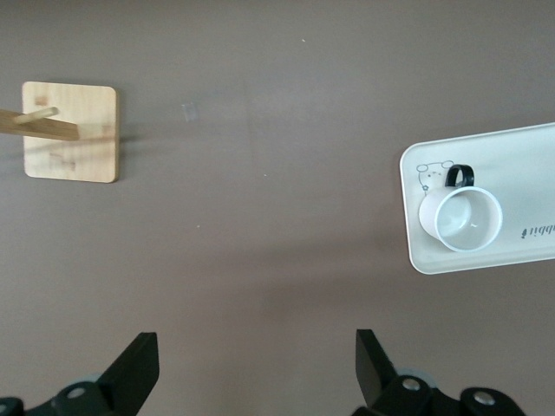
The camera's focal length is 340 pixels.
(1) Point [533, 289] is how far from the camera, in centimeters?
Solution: 56.5 cm
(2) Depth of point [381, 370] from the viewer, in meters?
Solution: 0.115 m
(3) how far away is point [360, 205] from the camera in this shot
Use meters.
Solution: 0.563 m
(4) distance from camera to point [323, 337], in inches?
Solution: 23.3 in
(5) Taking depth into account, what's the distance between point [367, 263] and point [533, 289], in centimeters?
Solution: 28.5 cm
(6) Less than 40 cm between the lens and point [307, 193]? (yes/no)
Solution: no
